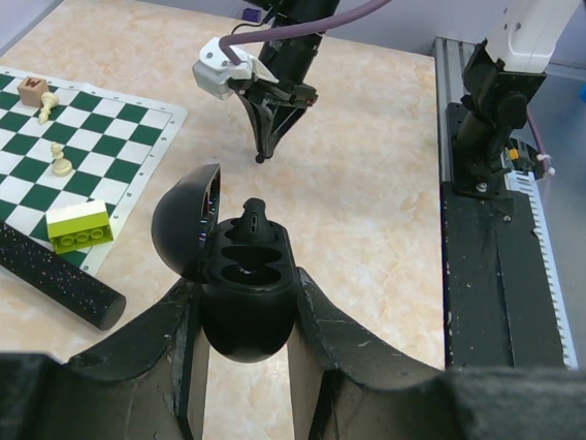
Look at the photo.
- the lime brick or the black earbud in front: black earbud
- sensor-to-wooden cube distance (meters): 0.63
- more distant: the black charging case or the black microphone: black microphone
